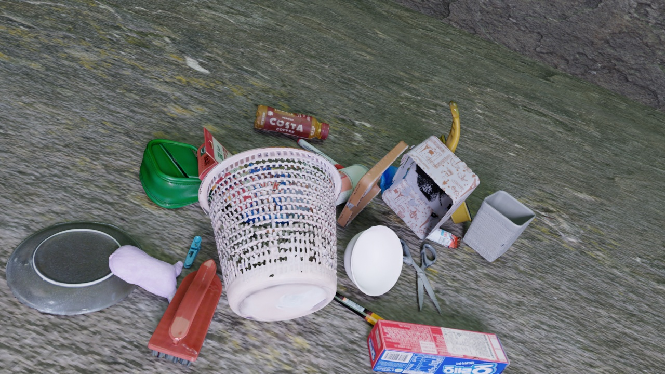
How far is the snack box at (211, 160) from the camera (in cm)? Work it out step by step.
Opposite edges: (203, 127), (206, 212)
True span ~ 15.3 cm
Apparent span = sqrt((206 - 203)**2 + (212 - 127)**2) = 85 px
Focal length ~ 480 px
Distance from the camera = focal length * true span / apparent span = 480 * 15.3 / 85 = 86.4 cm
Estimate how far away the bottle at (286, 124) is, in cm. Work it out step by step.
Opposite edges: (256, 116), (328, 131)
True span ~ 17.6 cm
Apparent span = sqrt((328 - 256)**2 + (131 - 116)**2) = 74 px
Distance from the camera = focal length * true span / apparent span = 480 * 17.6 / 74 = 114.2 cm
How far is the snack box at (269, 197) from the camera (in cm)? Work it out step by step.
Opposite edges: (265, 160), (265, 227)
True span ~ 13.0 cm
Apparent span = 227 - 160 = 67 px
Distance from the camera = focal length * true span / apparent span = 480 * 13.0 / 67 = 93.1 cm
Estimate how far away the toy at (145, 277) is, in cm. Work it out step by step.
Opposite edges: (108, 257), (176, 289)
True span ~ 10.7 cm
Apparent span = sqrt((176 - 108)**2 + (289 - 257)**2) = 75 px
Distance from the camera = focal length * true span / apparent span = 480 * 10.7 / 75 = 68.5 cm
